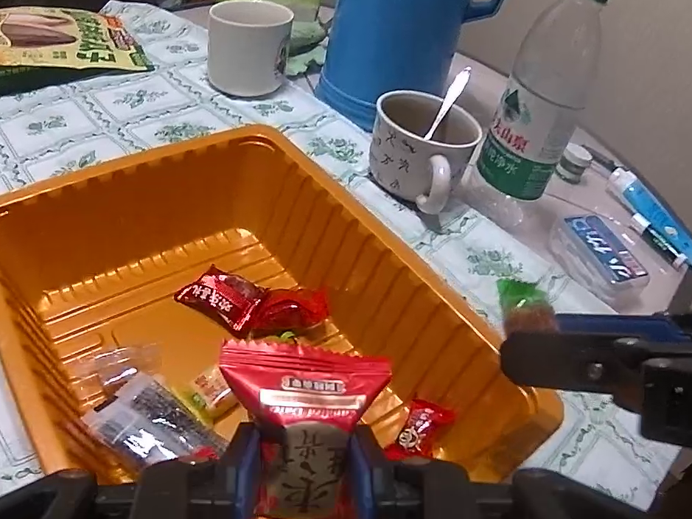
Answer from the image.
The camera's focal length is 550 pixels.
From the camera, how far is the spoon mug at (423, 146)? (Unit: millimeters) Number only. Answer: 382
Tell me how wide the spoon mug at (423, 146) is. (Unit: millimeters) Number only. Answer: 78
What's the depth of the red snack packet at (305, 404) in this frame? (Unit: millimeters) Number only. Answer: 142
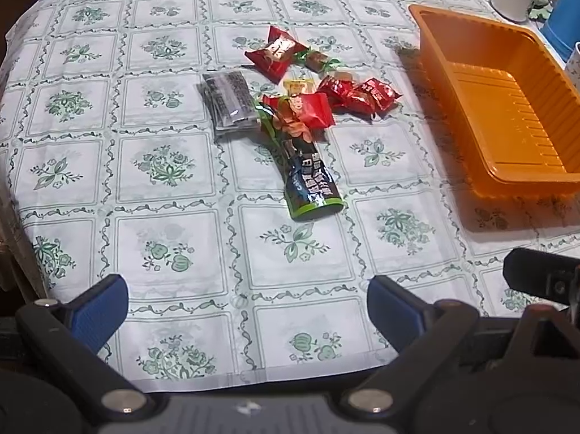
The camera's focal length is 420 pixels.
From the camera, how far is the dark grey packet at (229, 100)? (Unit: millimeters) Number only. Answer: 390
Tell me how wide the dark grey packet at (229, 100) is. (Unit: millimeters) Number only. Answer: 43
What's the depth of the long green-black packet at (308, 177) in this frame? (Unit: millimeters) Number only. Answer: 352
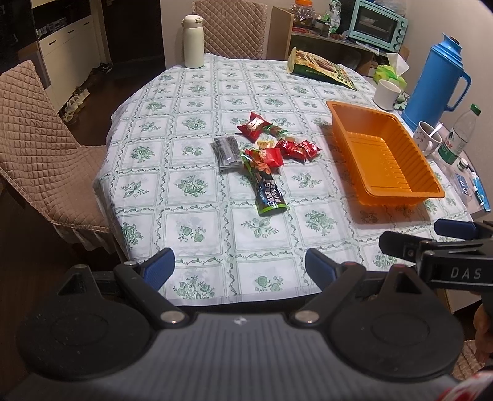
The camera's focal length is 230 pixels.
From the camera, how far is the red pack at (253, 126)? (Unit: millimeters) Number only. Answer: 442
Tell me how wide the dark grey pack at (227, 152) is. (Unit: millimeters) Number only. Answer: 45
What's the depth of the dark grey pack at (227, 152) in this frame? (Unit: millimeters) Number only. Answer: 397
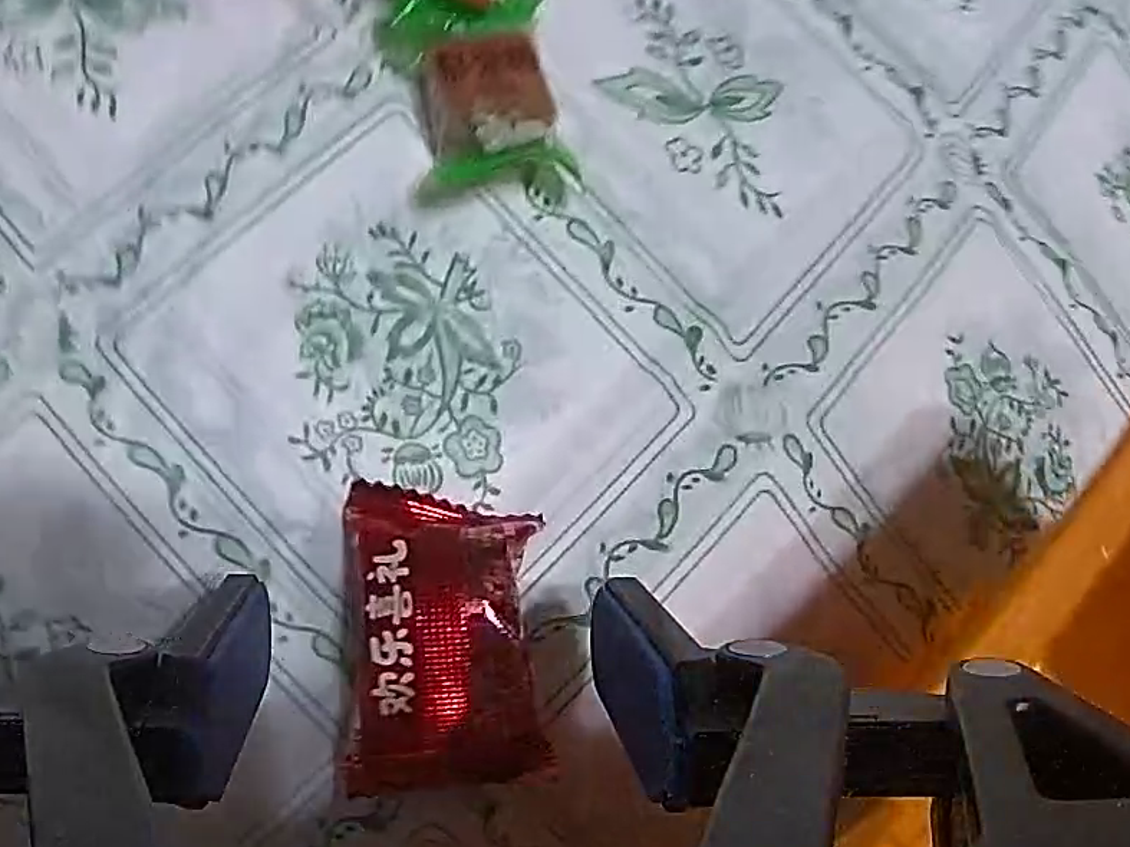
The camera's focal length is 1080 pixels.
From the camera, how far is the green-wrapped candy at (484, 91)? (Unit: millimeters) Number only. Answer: 188
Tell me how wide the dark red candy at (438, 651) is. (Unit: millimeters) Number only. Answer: 28
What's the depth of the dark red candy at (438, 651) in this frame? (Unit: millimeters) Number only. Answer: 164
